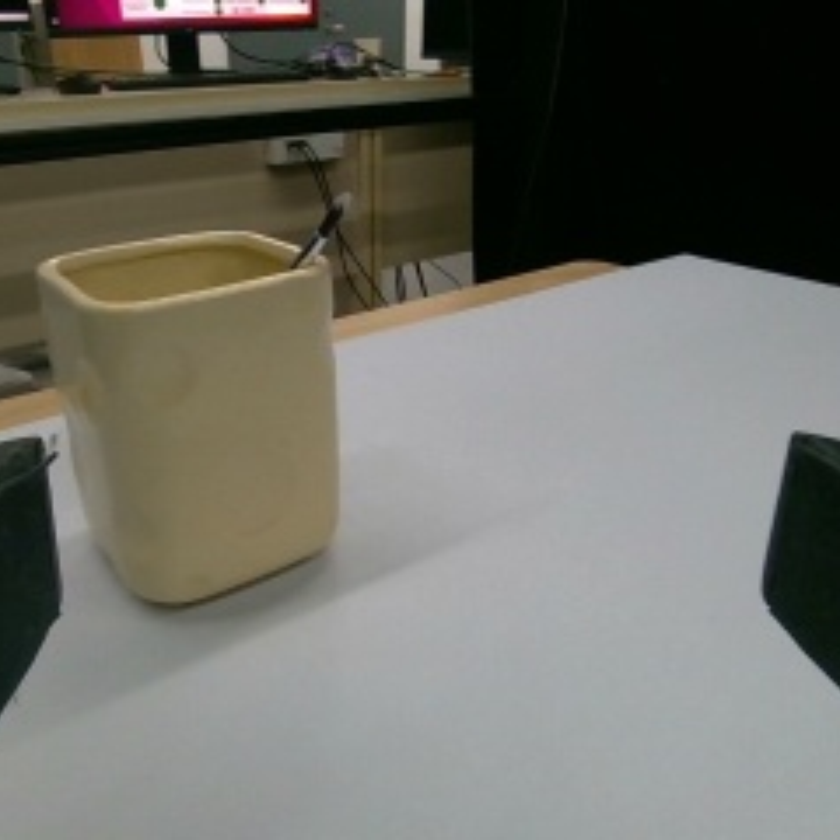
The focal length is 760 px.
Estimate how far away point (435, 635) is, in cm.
24.6
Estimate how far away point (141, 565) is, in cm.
24.9
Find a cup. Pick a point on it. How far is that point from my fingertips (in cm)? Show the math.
Where the fingertips would meet: at (391, 469), depth ≈ 11.4 cm
Cup: at (190, 411), depth ≈ 22.8 cm
Forward = object depth - fingertip depth = 22.8 - 11.4 = 11.4 cm
Right of the fingertips ≈ -5.0 cm
Down from the fingertips ≈ -1.0 cm
Total distance = sqrt(forward^2 + right^2 + down^2) = sqrt(11.4^2 + (-5.0)^2 + (-1.0)^2) = 12.5 cm
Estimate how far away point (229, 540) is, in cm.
25.6
